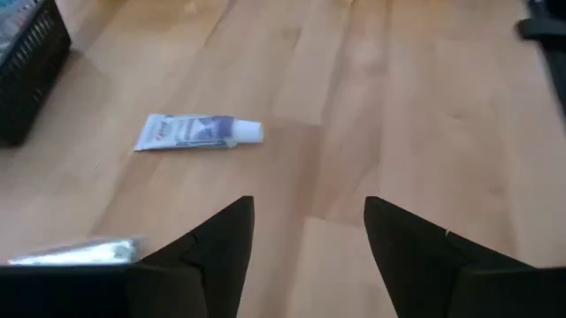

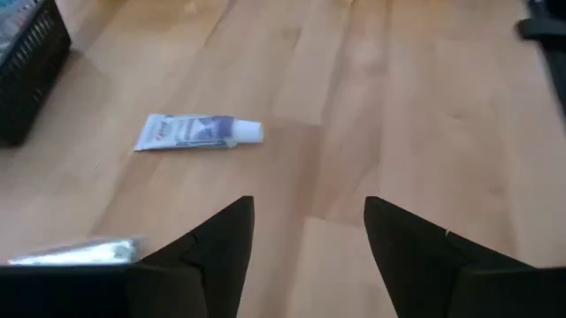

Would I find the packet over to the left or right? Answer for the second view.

left

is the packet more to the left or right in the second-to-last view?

left

